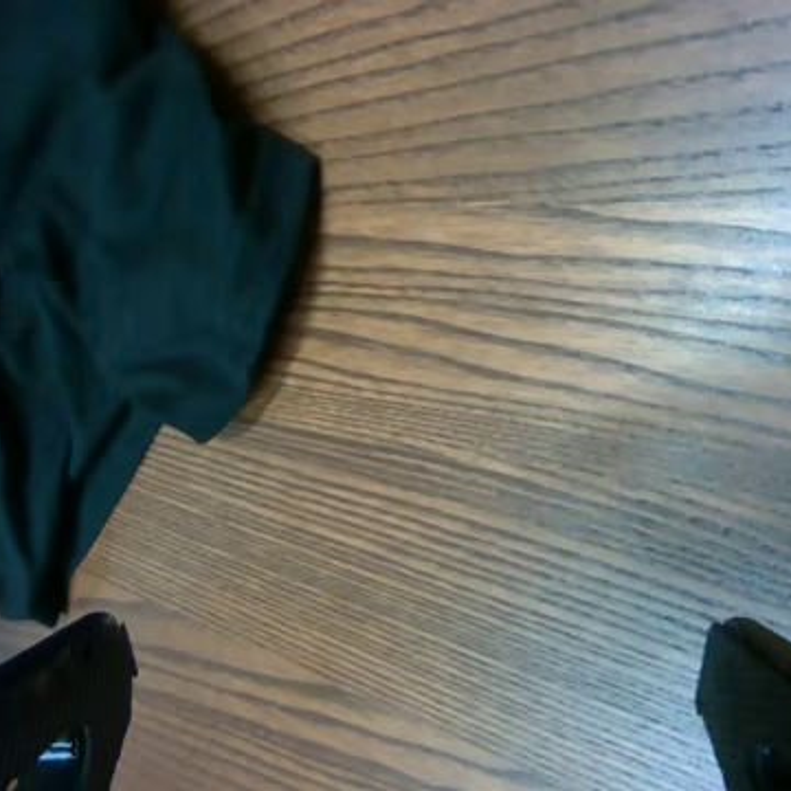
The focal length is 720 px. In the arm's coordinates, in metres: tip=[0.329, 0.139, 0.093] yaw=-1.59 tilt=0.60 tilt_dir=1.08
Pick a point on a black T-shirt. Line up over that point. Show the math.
Black T-shirt: at (93, 207)
Where the gripper would land: (628, 472)
Offset right in the picture ≈ -0.191 m
Offset up in the picture ≈ 0.073 m
Picture right, in the arm's axes = (cos(yaw), sin(yaw)) = (cos(-1.59), sin(-1.59)) = (-0.019, -1.000)
Picture up, in the arm's axes = (-sin(yaw), cos(yaw)) = (1.000, -0.019)
Move = offset right × picture right + offset up × picture up = -0.191 × (-0.019, -1.000) + 0.073 × (1.000, -0.019) = (0.077, 0.190) m
Target = tip + move = (0.329, 0.139) + (0.077, 0.190) = (0.406, 0.329) m
Distance to move = √(0.077² + 0.190²) = 0.205 m
Already lined up (within 0.02 m)? 0.205 ≥ 0.02, so no
